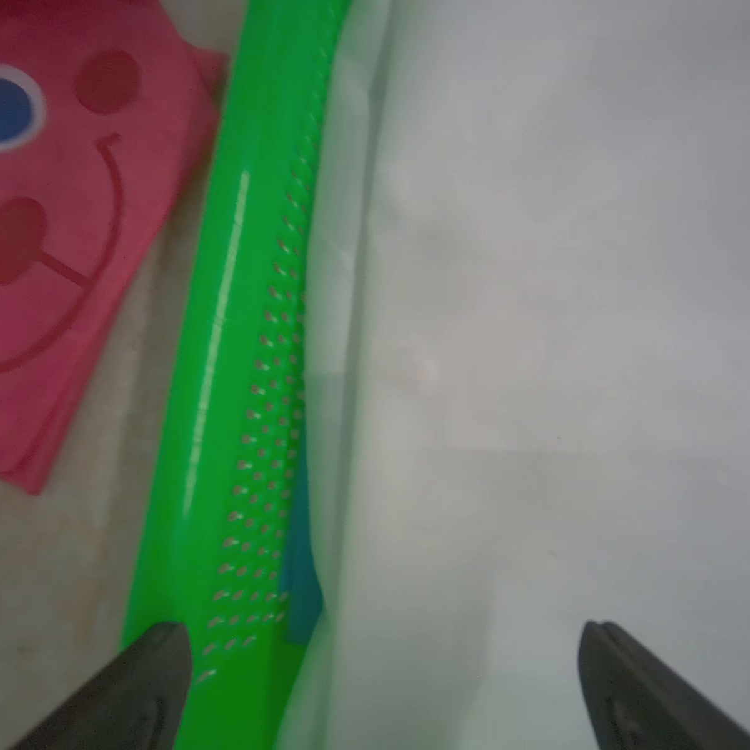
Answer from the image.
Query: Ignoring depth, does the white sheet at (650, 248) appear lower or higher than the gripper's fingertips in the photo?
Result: higher
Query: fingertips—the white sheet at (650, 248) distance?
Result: 18 cm
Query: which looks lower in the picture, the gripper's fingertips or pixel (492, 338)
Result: the gripper's fingertips
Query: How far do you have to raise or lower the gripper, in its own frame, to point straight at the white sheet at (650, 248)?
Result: 6 cm up
